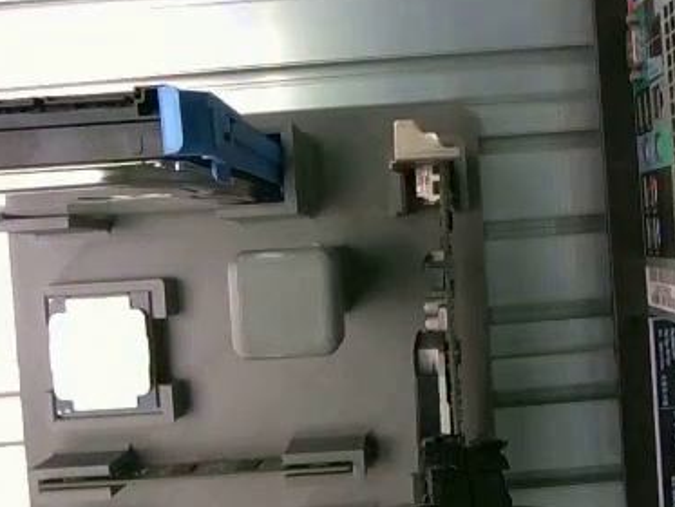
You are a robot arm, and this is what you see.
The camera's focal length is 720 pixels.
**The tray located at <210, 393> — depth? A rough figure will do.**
34 cm.

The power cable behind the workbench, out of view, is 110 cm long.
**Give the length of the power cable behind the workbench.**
The power cable behind the workbench is 110 cm long.

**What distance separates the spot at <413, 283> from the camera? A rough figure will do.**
33 cm.

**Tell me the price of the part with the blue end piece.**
Can't tell from the photo.

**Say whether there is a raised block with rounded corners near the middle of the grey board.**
Yes, there is.

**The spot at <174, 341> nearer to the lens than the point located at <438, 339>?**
No.

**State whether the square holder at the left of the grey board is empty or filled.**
The square holder is filled, with a bright, shiny square part in it.

